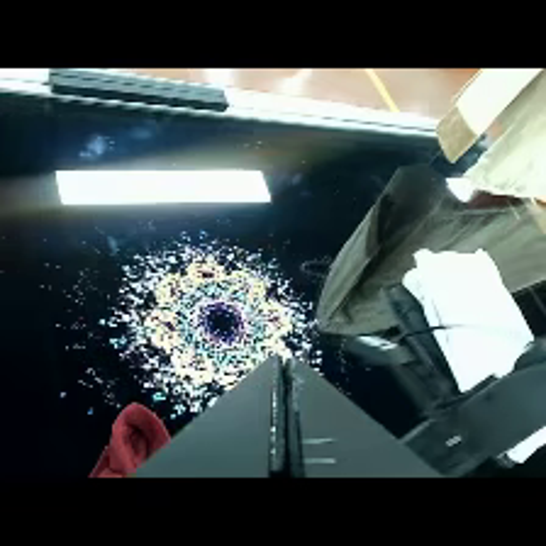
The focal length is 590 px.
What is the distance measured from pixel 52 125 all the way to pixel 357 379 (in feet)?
1.827

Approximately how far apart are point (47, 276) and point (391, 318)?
494 mm

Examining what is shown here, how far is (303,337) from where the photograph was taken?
0.791m

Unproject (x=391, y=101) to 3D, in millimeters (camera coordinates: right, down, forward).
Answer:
(313, -417, 1342)

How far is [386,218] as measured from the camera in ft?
3.392

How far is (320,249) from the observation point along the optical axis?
0.912 meters

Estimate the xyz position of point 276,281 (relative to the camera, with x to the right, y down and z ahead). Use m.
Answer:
(0.031, -0.002, 0.834)

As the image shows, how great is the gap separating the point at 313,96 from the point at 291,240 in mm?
460

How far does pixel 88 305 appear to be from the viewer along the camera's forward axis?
686mm

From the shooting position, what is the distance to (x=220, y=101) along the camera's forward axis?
1.038 m

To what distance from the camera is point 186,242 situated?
80.8 centimetres

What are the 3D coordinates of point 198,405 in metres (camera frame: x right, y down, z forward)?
(-0.064, 0.141, 0.668)

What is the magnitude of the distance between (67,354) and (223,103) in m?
0.583

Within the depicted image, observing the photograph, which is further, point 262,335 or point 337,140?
point 337,140

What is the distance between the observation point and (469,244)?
1.089m

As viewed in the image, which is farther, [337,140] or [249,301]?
[337,140]

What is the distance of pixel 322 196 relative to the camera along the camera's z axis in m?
0.998

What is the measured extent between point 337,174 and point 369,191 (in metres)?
0.066

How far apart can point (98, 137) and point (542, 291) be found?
0.831m

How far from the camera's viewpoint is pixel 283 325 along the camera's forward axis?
789 mm

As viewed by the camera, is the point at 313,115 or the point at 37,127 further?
the point at 313,115
